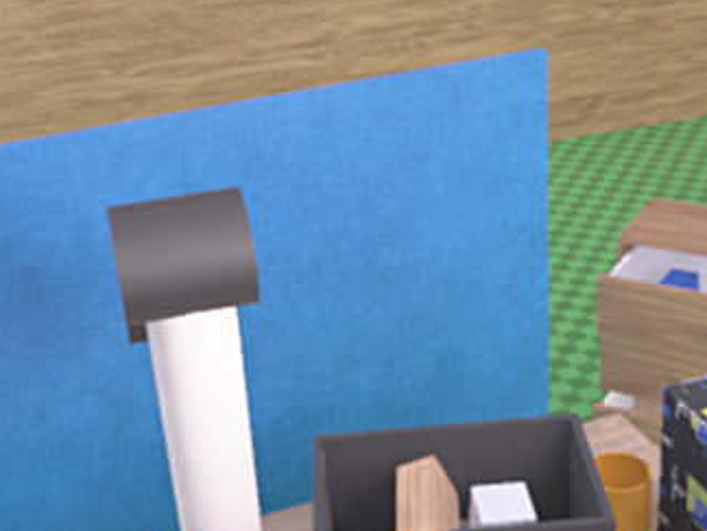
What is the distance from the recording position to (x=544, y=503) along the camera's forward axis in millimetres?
1440

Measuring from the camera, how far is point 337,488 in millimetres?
1422

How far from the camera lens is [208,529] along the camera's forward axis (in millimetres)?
1068

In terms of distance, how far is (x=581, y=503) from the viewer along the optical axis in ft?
4.47

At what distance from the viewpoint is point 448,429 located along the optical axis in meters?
1.39

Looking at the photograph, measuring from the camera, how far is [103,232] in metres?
1.58

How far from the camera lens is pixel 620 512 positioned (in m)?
1.42

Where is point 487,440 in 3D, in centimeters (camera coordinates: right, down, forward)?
(15.2, 19.7, 139.9)

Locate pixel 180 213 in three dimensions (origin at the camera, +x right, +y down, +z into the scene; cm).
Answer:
(-12.5, -3.7, 91.2)

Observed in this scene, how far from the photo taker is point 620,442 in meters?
1.63

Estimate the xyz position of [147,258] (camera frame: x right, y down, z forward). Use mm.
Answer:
(-146, -4, 895)

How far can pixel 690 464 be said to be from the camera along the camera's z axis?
4.408ft
